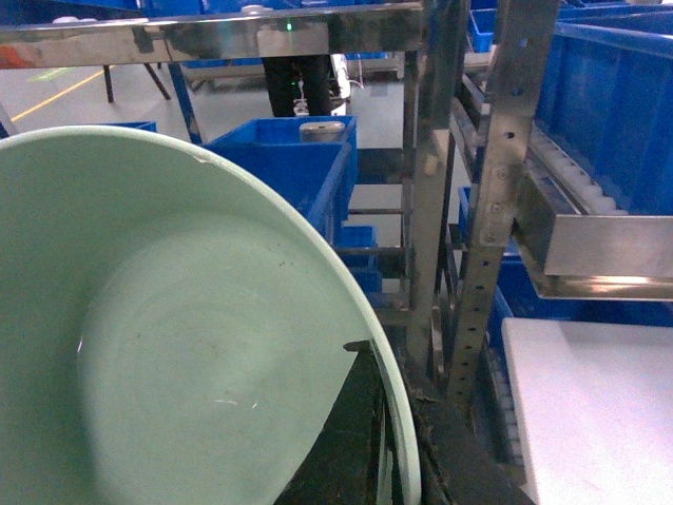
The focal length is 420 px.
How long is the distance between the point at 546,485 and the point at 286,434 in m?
0.400

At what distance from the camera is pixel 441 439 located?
0.068 metres

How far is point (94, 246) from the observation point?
4.41 inches

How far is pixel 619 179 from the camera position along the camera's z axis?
0.480m

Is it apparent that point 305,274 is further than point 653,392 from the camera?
No

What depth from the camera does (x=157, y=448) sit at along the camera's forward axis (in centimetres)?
11.7

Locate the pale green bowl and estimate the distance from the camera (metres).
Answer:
(158, 336), 0.117 metres

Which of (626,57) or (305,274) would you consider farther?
(626,57)

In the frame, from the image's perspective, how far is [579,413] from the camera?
450 millimetres

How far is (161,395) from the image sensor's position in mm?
117

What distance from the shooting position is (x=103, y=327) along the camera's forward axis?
0.121 metres

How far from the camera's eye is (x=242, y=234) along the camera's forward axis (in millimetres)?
105

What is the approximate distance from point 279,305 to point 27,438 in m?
0.077

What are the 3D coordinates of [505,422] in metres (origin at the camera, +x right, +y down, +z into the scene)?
(0.357, 0.359, 0.876)

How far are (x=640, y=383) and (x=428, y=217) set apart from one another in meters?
0.314

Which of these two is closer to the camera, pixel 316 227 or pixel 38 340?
pixel 38 340

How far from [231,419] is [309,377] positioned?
2.6 cm

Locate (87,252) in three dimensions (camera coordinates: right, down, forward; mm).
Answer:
(-66, 0, 113)
